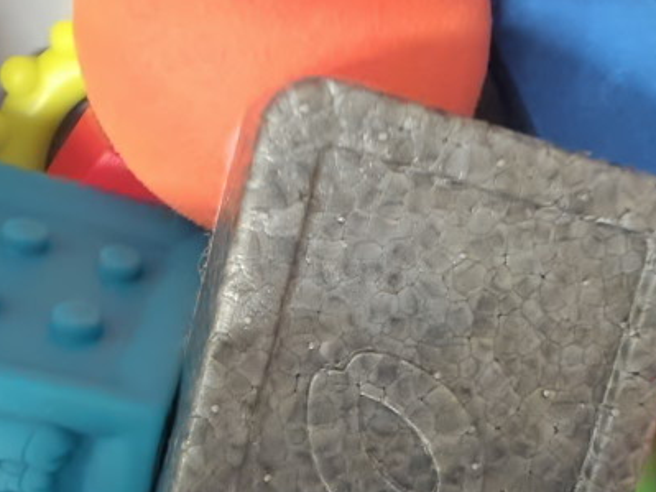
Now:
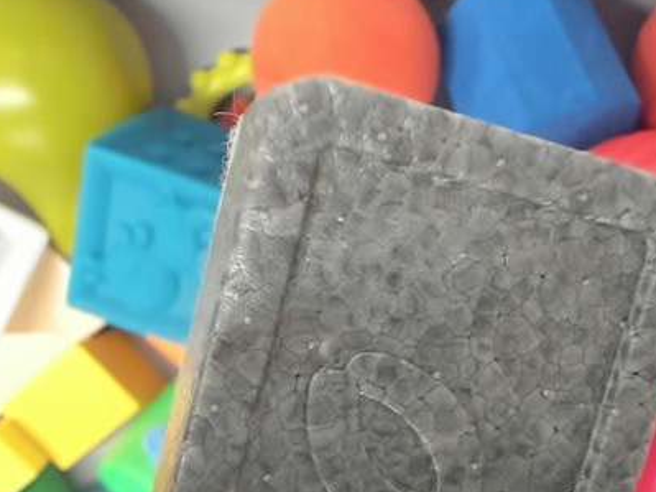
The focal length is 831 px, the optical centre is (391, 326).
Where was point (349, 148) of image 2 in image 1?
moved
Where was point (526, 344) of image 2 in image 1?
moved
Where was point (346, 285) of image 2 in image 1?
moved
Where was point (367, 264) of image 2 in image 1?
moved
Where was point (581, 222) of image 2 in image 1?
moved
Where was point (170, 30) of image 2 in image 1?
out of view
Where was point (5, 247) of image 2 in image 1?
out of view
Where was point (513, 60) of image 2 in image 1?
out of view
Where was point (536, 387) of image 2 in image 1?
moved
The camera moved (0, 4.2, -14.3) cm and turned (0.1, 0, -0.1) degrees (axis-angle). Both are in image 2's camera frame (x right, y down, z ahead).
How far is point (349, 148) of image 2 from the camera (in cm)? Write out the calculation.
Match in image 1: it moved, so can't triangulate
Depth by eye: about 9.3 cm
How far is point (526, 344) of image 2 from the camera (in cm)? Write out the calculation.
Match in image 1: it moved, so can't triangulate
Depth by eye: about 10.3 cm
